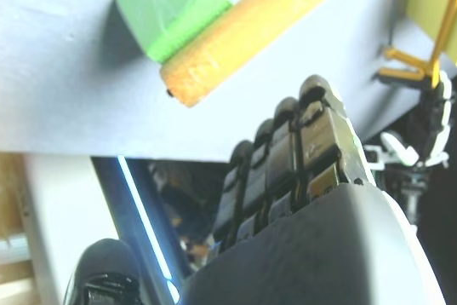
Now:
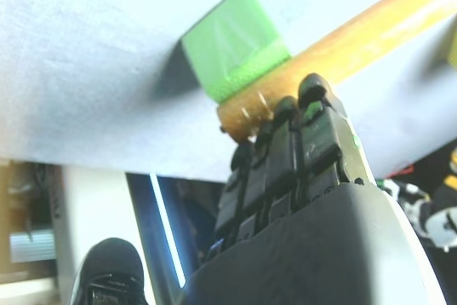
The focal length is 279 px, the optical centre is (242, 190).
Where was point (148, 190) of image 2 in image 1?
[118, 175]
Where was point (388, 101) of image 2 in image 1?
[352, 63]
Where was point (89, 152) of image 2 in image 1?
[38, 136]
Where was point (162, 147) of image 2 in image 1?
[118, 125]
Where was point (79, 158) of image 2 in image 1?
[28, 144]
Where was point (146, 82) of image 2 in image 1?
[86, 50]
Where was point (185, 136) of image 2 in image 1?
[142, 111]
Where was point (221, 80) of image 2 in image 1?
[160, 37]
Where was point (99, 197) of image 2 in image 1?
[68, 190]
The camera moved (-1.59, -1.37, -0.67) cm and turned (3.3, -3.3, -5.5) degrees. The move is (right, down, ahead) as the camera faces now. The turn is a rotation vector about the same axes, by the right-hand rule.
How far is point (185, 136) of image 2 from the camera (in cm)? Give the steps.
Match in image 1: (142, 111)
Lens distortion: small
Corrected for the turn = (142, 111) rotated by (-3.3, 3.3, 5.5) degrees = (168, 121)
Parallax in x = 168 − 185 = -17 px
Pixels from centre = 168 − 242 = -74 px
Depth = (focal length × move right − pixels from centre × move ahead) ÷ parallax = (279 × (-1.59) − (-74) × (-0.67)) ÷ (-17) = (-443.61 − 49.58) ÷ (-17) = -493.19 ÷ (-17) = 29.0 cm
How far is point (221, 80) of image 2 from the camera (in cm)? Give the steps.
Match in image 1: (160, 37)
Lens distortion: small
Corrected for the turn = (160, 37) rotated by (-3.3, 3.3, 5.5) degrees = (193, 53)
Parallax in x = 193 − 221 = -28 px
Pixels from centre = 193 − 242 = -49 px
Depth = (focal length × move right − pixels from centre × move ahead) ÷ parallax = (279 × (-1.59) − (-49) × (-0.67)) ÷ (-28) = (-443.61 − 32.83) ÷ (-28) = -476.44 ÷ (-28) = 17.0 cm
